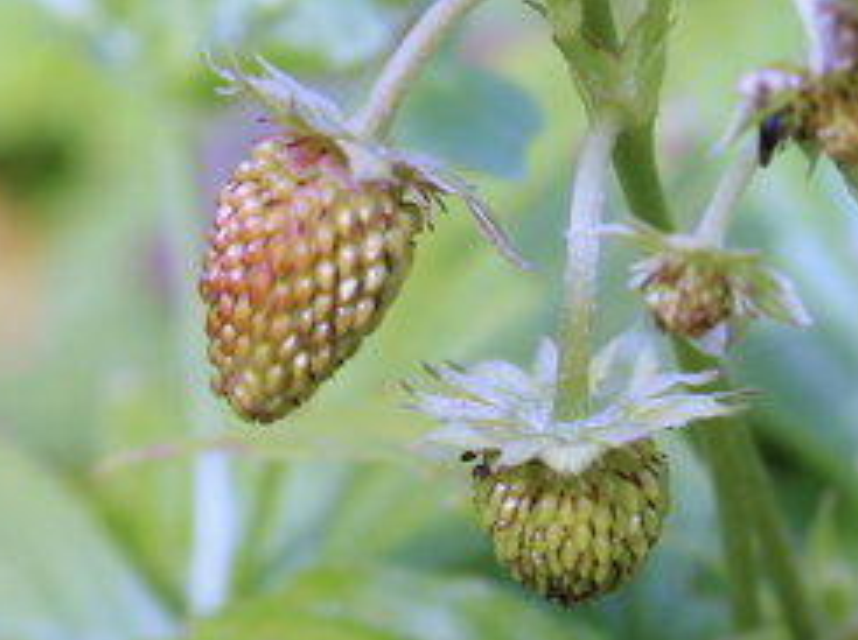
deeper object, the green unripe strawberry at (302, 267) vs pixel (845, 358): Pixel (845, 358).
depth reading for pixel (204, 512): 20.9 cm.
depth to pixel (548, 554): 15.3 cm.
pixel (803, 124) z-depth: 14.9 cm.
measured distance the green unripe strawberry at (302, 267) to pixel (204, 512): 6.1 cm.
